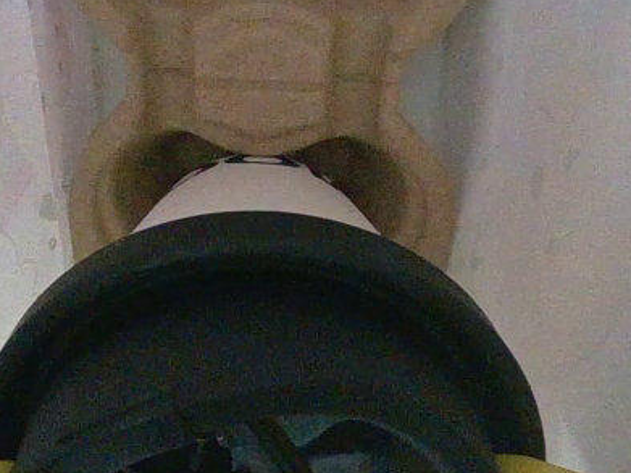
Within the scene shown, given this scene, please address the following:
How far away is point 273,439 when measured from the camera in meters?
0.073

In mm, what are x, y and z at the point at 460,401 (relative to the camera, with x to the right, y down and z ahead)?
(19, 22, 87)

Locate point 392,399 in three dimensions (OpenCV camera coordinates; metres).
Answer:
(0.009, 0.019, 0.073)

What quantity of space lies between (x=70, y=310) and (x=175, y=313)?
0.048 ft

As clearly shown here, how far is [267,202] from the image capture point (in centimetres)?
11.3

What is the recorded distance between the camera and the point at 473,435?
8.1cm

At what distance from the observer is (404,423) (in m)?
0.074

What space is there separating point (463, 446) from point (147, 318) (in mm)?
43

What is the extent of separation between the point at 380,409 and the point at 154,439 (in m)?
0.026

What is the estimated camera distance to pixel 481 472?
7.8cm

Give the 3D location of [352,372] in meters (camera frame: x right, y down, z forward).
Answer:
(0.004, 0.016, 0.074)

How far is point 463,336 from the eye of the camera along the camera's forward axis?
0.298ft

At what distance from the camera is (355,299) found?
88 mm

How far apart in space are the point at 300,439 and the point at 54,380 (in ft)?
0.120

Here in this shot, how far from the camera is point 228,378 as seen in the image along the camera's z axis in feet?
0.233

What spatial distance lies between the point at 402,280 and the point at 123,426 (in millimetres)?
41

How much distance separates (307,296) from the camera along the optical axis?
8.6cm
